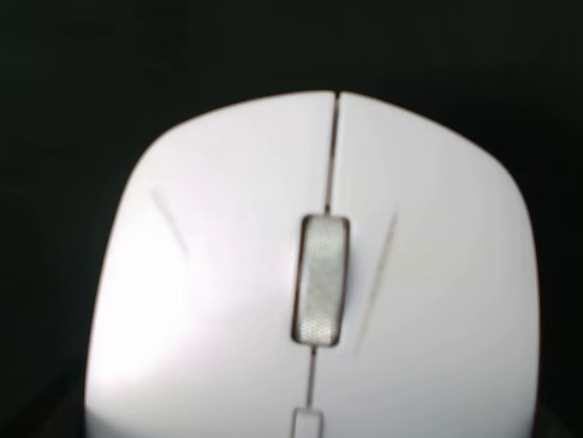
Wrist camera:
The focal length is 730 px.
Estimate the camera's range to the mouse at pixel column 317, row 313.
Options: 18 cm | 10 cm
10 cm

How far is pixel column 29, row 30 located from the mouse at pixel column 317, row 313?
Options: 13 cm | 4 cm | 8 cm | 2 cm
8 cm

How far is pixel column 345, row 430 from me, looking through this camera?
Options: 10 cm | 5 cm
10 cm

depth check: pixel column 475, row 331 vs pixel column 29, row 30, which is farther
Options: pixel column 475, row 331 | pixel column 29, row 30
pixel column 29, row 30

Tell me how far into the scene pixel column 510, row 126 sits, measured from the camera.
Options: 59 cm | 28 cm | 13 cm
13 cm

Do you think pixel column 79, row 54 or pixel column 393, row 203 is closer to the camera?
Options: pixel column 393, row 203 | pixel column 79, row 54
pixel column 393, row 203

